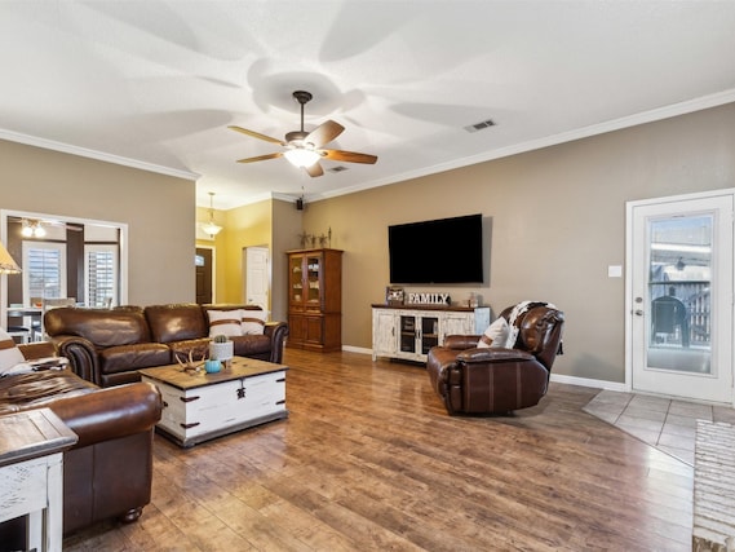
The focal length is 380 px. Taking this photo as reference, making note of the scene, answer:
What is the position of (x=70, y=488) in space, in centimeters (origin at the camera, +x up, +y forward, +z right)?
(-92, 167, -129)

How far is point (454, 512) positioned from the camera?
193 centimetres

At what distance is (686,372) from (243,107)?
5.09 meters

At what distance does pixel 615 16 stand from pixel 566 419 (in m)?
3.02

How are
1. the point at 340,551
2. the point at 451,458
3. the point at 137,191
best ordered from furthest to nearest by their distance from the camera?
the point at 137,191, the point at 451,458, the point at 340,551

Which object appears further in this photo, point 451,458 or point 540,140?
point 540,140

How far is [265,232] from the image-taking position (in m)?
7.43

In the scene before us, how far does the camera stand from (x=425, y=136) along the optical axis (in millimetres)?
4507

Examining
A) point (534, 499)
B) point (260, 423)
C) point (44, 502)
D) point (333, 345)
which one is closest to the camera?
point (44, 502)

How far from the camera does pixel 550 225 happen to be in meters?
4.59

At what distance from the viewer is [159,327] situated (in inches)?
178

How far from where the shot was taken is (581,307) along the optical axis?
436cm

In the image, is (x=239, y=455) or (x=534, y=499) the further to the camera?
(x=239, y=455)

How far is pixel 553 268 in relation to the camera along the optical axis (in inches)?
180

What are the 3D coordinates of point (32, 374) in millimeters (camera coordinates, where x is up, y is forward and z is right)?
(-714, 2811, -2436)

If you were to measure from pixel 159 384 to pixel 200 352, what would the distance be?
1103 mm

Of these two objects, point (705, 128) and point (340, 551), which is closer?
point (340, 551)

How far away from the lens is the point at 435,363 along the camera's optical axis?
3.51 meters

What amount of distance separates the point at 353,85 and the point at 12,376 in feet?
11.3

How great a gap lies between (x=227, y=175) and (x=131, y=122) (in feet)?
6.47

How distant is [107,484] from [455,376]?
2.47 metres

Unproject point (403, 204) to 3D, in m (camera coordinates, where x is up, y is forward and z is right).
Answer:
(1.13, 6.08, 0.58)

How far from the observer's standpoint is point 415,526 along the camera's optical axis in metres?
1.82
